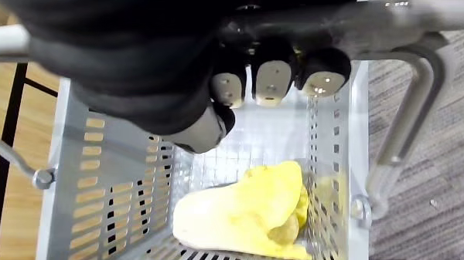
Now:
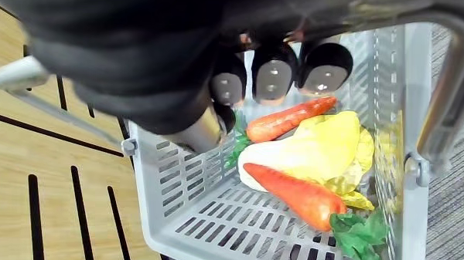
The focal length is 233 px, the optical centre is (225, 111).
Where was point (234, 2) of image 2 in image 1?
on the gripper
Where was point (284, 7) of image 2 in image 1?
on the gripper
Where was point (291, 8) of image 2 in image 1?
on the gripper
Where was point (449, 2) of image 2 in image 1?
on the gripper
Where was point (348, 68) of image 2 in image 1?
on the gripper
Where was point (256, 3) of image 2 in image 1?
on the gripper
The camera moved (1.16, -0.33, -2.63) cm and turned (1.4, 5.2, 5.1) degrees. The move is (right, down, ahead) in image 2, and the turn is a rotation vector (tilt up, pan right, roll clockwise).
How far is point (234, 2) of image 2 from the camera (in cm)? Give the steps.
Same point in image 1: it moves with the camera, so can't triangulate
Depth: about 6.0 cm
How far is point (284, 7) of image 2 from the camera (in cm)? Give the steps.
Same point in image 1: it moves with the camera, so can't triangulate
Depth: about 6.1 cm
